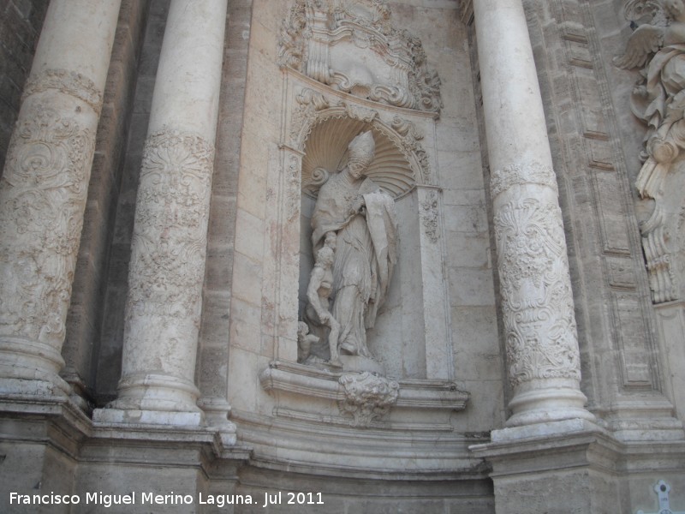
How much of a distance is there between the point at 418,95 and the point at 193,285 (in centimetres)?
489

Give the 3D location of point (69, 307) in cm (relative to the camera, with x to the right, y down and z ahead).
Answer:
(-233, 44, 699)

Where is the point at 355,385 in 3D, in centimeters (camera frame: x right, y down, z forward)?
(14, 132, 844)

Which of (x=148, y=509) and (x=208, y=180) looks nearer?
(x=148, y=509)

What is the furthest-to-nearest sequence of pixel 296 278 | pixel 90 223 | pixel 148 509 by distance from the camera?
pixel 296 278
pixel 90 223
pixel 148 509

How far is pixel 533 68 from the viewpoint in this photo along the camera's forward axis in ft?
29.8

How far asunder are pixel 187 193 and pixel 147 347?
150 centimetres

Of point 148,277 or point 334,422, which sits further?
point 334,422

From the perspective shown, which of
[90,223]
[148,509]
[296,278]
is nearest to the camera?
[148,509]

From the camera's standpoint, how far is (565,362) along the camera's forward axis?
7496 mm

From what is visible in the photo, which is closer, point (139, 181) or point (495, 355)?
point (139, 181)

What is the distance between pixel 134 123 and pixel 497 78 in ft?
12.9

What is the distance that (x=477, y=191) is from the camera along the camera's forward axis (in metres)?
10.2

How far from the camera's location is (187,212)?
7.37 metres

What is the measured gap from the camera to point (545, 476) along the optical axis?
6.95 m

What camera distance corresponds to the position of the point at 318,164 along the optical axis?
34.0 ft

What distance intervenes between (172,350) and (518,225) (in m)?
3.60

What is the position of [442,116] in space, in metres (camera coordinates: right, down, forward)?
(1.30, -1.83, 10.68)

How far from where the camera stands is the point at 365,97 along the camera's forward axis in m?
10.3

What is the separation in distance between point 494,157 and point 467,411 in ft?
9.11

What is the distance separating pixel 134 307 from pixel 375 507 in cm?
314

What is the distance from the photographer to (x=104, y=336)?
295 inches

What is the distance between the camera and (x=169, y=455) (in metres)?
6.25
